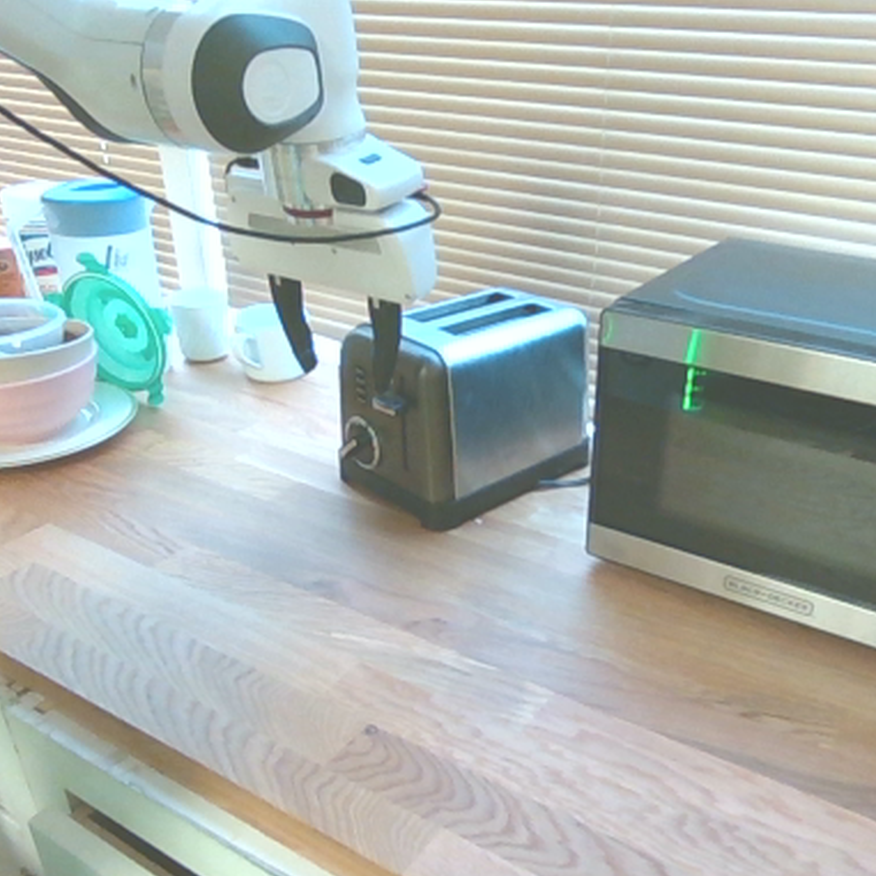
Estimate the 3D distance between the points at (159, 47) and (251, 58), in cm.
6.0
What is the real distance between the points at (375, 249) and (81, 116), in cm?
22.5
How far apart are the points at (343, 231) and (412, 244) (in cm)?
6.7
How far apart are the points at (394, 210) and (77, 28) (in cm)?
23.8
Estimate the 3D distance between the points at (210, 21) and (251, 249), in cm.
24.3
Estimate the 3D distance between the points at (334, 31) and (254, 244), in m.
0.205
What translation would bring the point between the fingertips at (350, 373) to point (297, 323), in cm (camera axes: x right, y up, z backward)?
-4.5, 4.3, 1.6
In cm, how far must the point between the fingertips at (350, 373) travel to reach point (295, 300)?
8.1
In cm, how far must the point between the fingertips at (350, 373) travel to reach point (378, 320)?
8.5
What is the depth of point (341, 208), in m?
0.710
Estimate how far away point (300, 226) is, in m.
0.761
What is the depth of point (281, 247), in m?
0.781
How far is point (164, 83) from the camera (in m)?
0.590
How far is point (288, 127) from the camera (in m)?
0.627
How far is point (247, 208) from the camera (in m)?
0.777
